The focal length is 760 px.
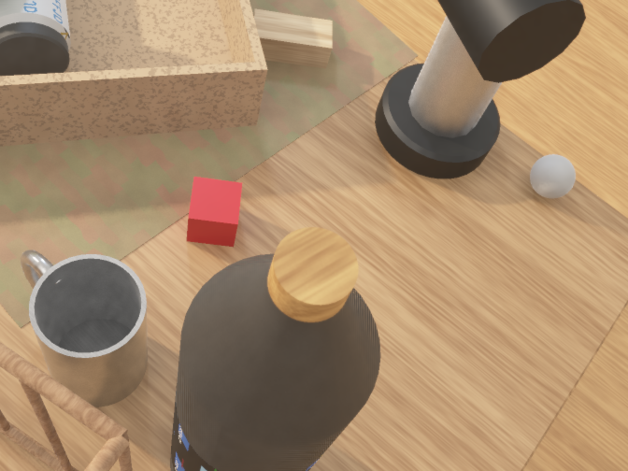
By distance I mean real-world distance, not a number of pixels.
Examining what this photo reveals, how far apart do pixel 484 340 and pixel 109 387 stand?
0.294 m

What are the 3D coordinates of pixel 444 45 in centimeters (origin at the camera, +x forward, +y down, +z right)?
(58.9, -14.8, 10.2)

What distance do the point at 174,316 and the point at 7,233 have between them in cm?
14.1

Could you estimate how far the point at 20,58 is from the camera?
608 mm

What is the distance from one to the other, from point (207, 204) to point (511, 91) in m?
1.260

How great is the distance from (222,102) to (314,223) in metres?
0.126

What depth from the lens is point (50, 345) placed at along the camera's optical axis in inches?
17.39

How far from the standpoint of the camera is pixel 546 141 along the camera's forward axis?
1.635 m

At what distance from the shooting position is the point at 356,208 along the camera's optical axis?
649mm

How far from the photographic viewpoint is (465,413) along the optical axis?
57.9 centimetres

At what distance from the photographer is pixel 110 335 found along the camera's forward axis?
21.78 inches

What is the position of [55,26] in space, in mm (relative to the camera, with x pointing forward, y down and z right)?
(610, -167, -206)

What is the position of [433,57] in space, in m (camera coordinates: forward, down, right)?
(0.612, -0.144, 0.097)

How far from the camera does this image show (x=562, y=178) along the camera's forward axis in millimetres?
660

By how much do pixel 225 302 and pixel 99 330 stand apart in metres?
0.281

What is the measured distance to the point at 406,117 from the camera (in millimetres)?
662

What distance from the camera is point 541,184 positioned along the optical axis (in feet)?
2.191
